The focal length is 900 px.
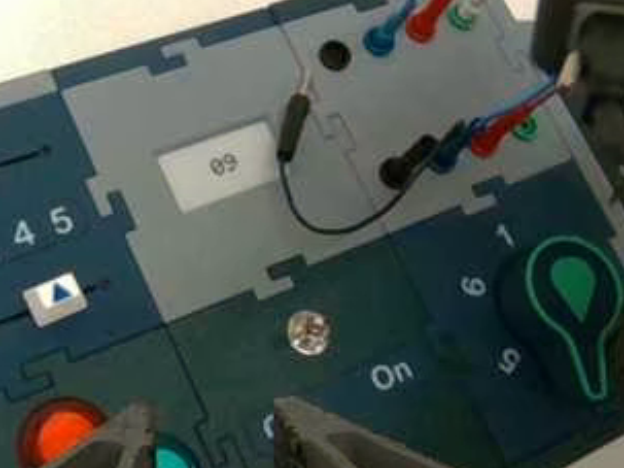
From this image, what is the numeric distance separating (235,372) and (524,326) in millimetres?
116

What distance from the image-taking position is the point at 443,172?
1.270ft

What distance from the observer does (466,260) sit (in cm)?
37.8

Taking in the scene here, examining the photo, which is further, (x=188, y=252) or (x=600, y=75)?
(x=188, y=252)

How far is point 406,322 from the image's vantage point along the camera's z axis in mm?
358

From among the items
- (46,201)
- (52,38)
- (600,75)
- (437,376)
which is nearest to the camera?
(600,75)

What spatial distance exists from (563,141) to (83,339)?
0.754ft

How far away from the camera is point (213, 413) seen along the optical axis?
31.8cm

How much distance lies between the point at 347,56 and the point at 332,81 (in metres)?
0.013

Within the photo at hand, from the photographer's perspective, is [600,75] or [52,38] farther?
[52,38]

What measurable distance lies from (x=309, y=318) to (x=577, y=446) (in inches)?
4.63

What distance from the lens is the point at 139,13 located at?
0.427 meters

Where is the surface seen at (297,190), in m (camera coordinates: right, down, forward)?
(-0.007, -0.017, 0.361)

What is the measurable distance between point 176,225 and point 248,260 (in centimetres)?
3.1

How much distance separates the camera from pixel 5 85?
0.329 meters

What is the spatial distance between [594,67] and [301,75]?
158 millimetres

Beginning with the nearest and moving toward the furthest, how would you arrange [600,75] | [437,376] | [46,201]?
[600,75] → [46,201] → [437,376]

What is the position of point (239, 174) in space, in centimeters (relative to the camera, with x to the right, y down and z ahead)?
(-2.9, -2.3, 35.4)

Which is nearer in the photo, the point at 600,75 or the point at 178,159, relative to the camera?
the point at 600,75

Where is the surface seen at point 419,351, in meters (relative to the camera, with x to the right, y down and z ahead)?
(0.040, 0.046, 0.356)

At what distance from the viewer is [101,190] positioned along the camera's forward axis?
331 millimetres

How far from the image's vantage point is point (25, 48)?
398mm

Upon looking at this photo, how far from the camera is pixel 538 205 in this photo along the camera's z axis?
0.400m
